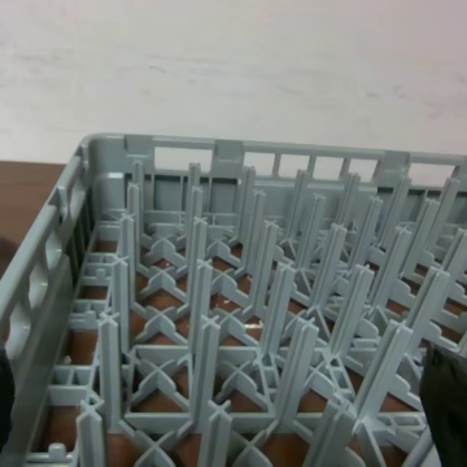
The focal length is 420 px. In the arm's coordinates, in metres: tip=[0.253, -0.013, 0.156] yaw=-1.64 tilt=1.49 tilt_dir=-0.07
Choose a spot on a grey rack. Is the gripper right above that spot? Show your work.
Grey rack: at (279, 280)
Going straight down, the gripper lands: below the image
Gap right in the image ≈ 0.050 m
Gap up in the image ≈ 0.159 m
Image right, in the arm's axes = (cos(yaw), sin(yaw)) = (cos(-1.64), sin(-1.64)) = (-0.069, -0.998)
Image up, in the arm's axes = (-sin(yaw), cos(yaw)) = (0.998, -0.069)
Move = gap right × image right + gap up × image up = 0.050 × (-0.069, -0.998) + 0.159 × (0.998, -0.069) = (0.155, -0.061) m
Goal = tip + move = (0.253, -0.013) + (0.155, -0.061) = (0.408, -0.074) m
Length of the move = √(0.155² + (-0.061)²) = 0.167 m
Lined up (within 0.02 m)? 0.167 ≥ 0.02, so no
